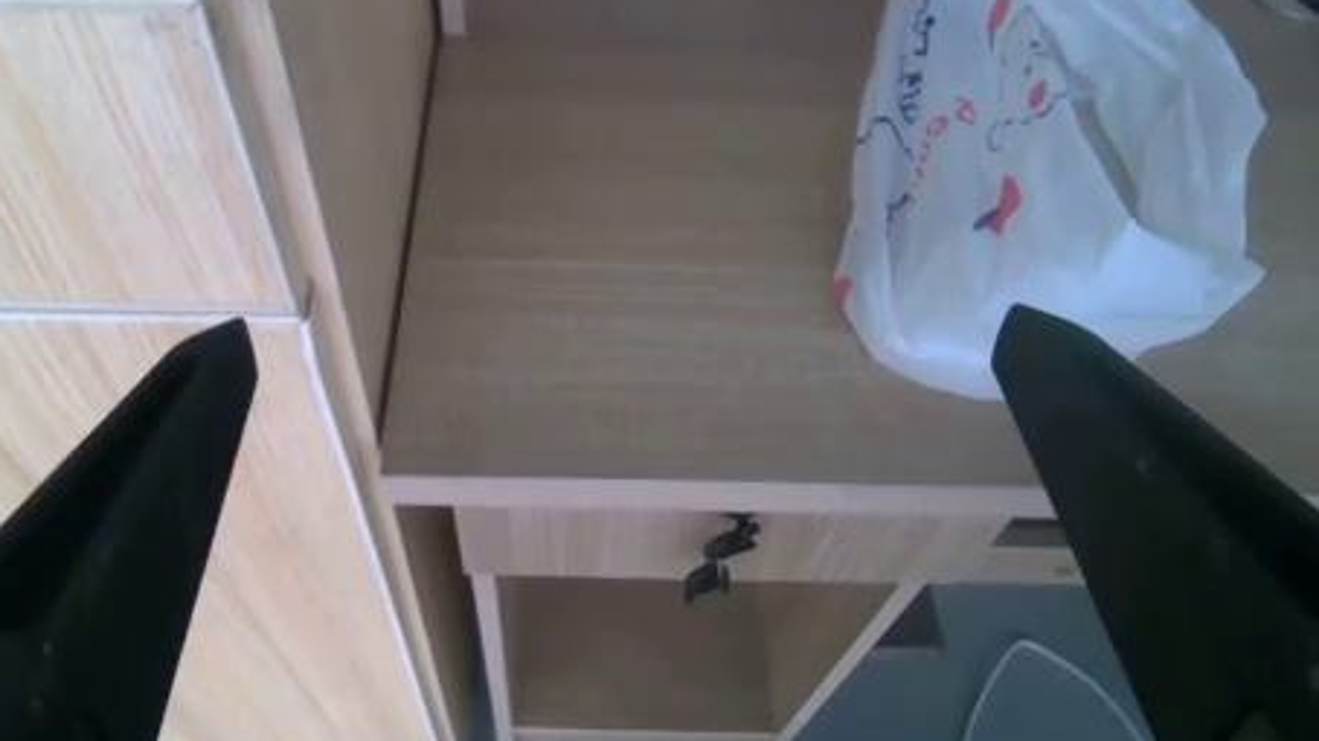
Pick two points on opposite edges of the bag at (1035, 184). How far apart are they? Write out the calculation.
Actual size ≈ 22.4 cm
Edges: (880, 29), (1186, 335)
Apparent size = √((1186 − 880)² + (335 − 29)²) = 433 px
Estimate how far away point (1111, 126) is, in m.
0.566
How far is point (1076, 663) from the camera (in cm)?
113.9
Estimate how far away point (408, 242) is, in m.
0.535
